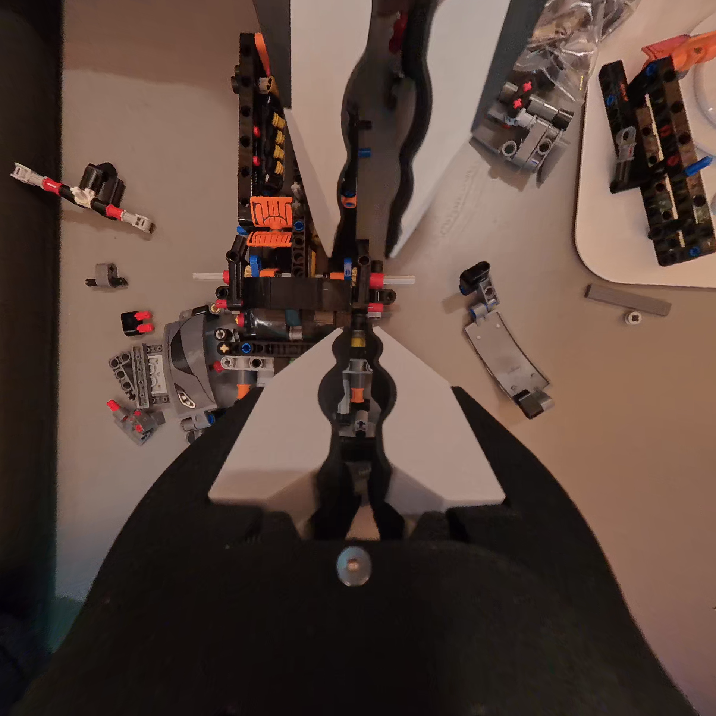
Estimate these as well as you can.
**Question:** In this picture, how far from the camera is the white tray at (x=604, y=248) in m?
**Answer:** ~0.181 m.

**Question:** What depth would a depth sensor at the camera report for the spot at (x=22, y=499) in m?
**Answer:** ~0.189 m.

**Question:** Hey, which is nearer the camera, the spot at (x=328, y=22) or the spot at (x=349, y=472)?
**Answer:** The spot at (x=328, y=22).

**Question:** The model at (x=503, y=360) and the spot at (x=479, y=88): which is further from the camera?
**Answer:** The model at (x=503, y=360).

**Question:** how far between the spot at (x=349, y=472) and the model at (x=503, y=360)
[m]
**Answer:** ~0.120 m.

**Question:** The white tray at (x=604, y=248) is how far from the grey sub-assembly at (x=530, y=120) in m?
**Answer:** ~0.085 m.

**Question:** distance from camera to the grey sub-assembly at (x=530, y=120) in m?
**Answer:** ~0.166 m.

**Question:** I need the actual distance from the spot at (x=479, y=88) to the spot at (x=38, y=91), not the on-screen one. [m]
**Answer:** ~0.260 m.

